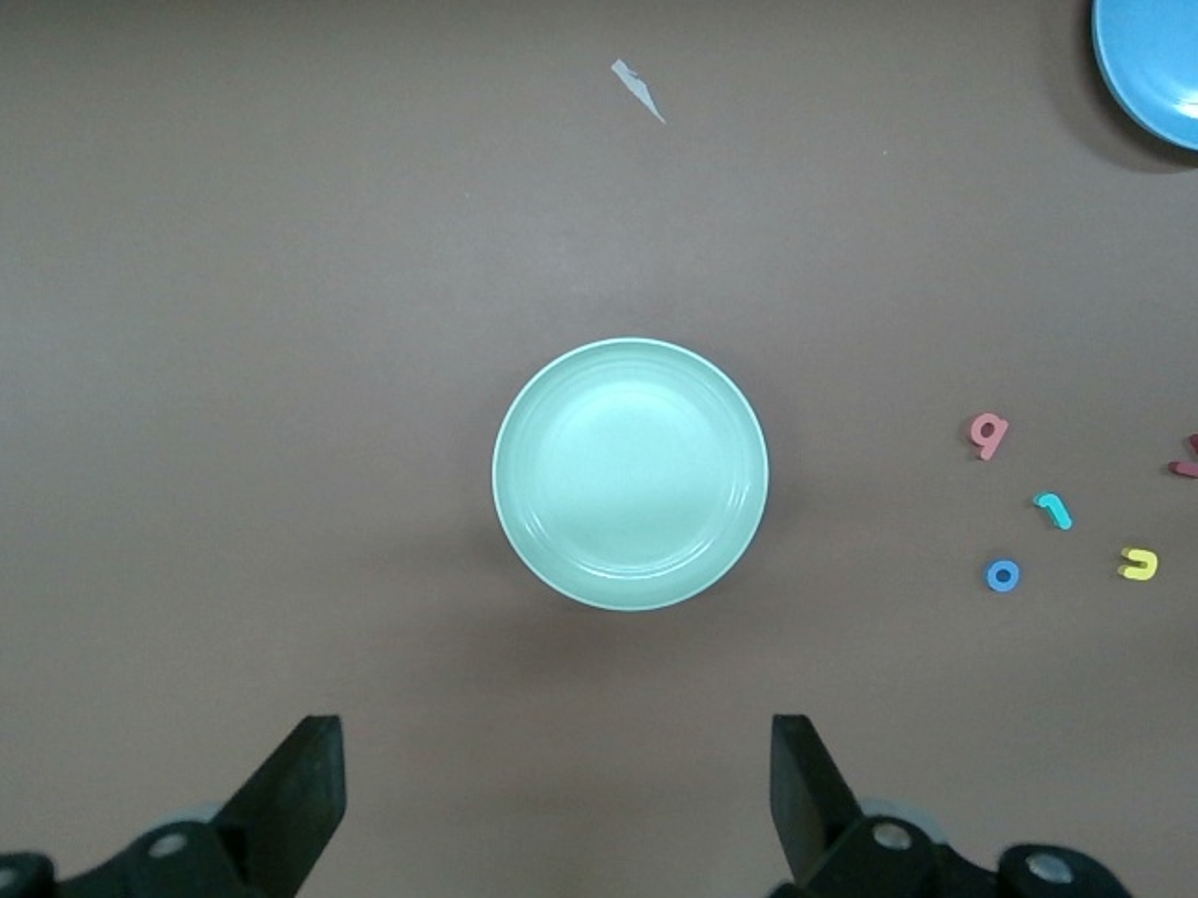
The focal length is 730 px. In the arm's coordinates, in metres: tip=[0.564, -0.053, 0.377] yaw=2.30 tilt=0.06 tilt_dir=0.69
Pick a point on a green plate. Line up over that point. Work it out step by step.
Green plate: at (629, 476)
Where the gripper would land: (592, 466)
Offset right in the image ≈ 0.028 m
Offset up in the image ≈ -0.008 m
Image right, in the arm's axes = (cos(yaw), sin(yaw)) = (cos(2.30), sin(2.30)) = (-0.666, 0.746)
Image up, in the arm's axes = (-sin(yaw), cos(yaw)) = (-0.746, -0.666)
Move = offset right × image right + offset up × image up = 0.028 × (-0.666, 0.746) + (-0.008) × (-0.746, -0.666) = (-0.013, 0.026) m
Goal = tip + move = (0.564, -0.053) + (-0.013, 0.026) = (0.551, -0.027) m
Length of the move = √((-0.013)² + 0.026²) = 0.029 m
Lined up before the move (within 0.02 m)? 0.029 ≥ 0.02, so no
